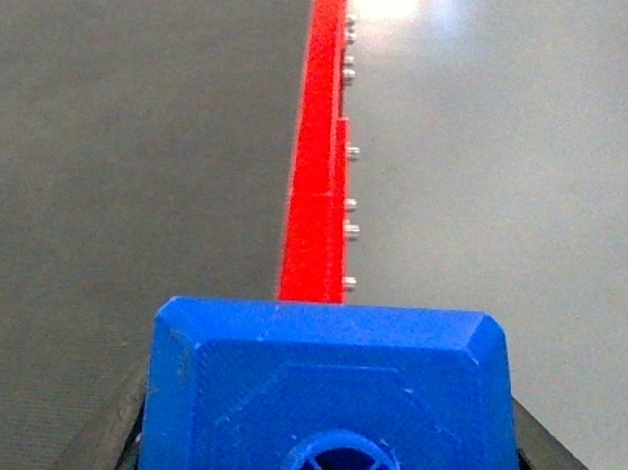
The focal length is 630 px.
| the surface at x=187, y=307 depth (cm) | 8 |
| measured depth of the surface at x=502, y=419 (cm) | 7 |
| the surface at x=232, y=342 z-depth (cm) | 7 |
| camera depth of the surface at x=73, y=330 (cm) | 34 |
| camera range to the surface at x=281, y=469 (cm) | 7 |
